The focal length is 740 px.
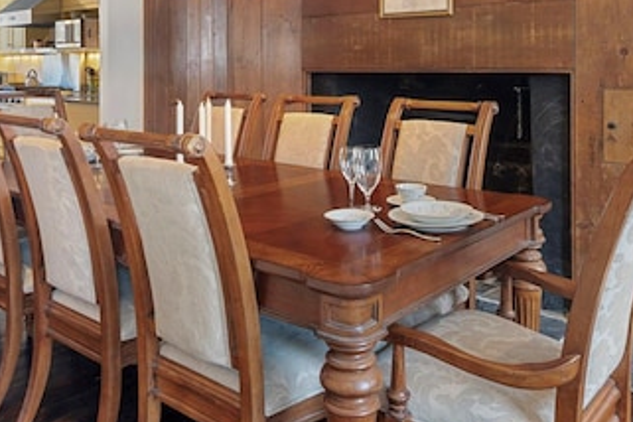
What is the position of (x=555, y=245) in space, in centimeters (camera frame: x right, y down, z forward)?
(116, 17, 365)

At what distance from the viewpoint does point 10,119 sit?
2069mm

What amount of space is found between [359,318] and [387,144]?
1.62 meters

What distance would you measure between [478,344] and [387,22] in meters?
2.61

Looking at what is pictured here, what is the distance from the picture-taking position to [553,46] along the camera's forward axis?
342 cm

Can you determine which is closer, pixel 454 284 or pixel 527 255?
pixel 454 284

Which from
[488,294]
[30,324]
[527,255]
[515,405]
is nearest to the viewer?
[515,405]

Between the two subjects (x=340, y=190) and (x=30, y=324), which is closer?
(x=340, y=190)

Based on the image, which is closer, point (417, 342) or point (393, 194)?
point (417, 342)

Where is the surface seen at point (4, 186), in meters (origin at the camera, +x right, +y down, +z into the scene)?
(-1.00, -0.08, 2.34)

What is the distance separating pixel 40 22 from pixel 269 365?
28.0 feet

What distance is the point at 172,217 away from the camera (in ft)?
5.23

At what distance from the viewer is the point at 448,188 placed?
101 inches

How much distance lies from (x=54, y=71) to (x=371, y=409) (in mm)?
8798

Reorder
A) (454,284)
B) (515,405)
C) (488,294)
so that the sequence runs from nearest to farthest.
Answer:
(515,405) < (454,284) < (488,294)

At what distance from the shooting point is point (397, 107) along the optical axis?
3.05 meters

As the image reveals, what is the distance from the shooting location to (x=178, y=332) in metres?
1.73

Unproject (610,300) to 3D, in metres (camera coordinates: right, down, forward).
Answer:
(0.57, 0.17, 1.45)

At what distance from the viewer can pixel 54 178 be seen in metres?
2.02

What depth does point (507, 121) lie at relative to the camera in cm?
393

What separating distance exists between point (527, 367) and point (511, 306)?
87 centimetres

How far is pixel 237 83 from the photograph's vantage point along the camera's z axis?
4.76 metres

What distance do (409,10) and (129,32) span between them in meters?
2.34
